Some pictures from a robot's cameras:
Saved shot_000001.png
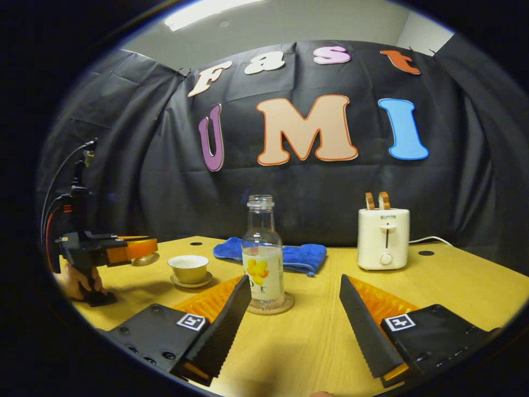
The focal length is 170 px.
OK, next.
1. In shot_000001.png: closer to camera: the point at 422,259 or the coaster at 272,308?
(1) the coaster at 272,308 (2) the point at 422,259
(1) the coaster at 272,308
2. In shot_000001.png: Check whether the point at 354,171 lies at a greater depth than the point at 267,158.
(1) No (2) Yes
(1) No
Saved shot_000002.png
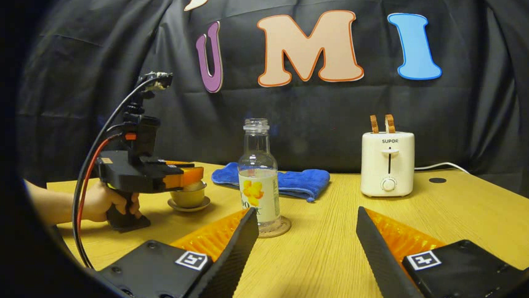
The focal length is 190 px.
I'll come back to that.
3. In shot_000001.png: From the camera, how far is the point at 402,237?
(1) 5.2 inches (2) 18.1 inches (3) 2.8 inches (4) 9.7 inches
(4) 9.7 inches
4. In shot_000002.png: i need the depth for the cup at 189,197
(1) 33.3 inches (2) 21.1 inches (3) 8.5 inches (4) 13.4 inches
(4) 13.4 inches
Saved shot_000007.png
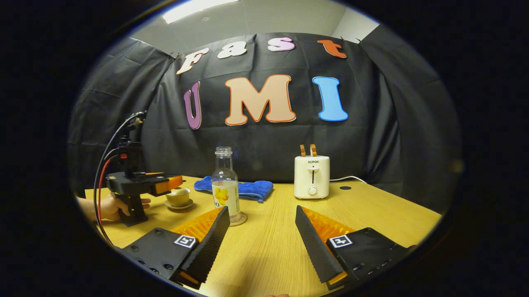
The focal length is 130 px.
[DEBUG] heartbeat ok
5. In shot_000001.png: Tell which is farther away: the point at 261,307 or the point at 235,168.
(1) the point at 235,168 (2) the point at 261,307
(1) the point at 235,168
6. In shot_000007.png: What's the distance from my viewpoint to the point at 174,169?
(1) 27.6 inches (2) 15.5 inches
(1) 27.6 inches
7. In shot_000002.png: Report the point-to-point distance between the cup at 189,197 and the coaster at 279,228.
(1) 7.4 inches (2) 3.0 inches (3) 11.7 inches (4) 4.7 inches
(1) 7.4 inches
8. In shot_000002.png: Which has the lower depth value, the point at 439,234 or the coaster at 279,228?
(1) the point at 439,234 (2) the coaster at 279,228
(1) the point at 439,234
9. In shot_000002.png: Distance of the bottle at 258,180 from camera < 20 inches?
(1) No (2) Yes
(2) Yes
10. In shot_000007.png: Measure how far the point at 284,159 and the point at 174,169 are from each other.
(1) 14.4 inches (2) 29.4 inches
(2) 29.4 inches
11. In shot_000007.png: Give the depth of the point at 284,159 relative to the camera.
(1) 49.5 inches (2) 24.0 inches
(2) 24.0 inches
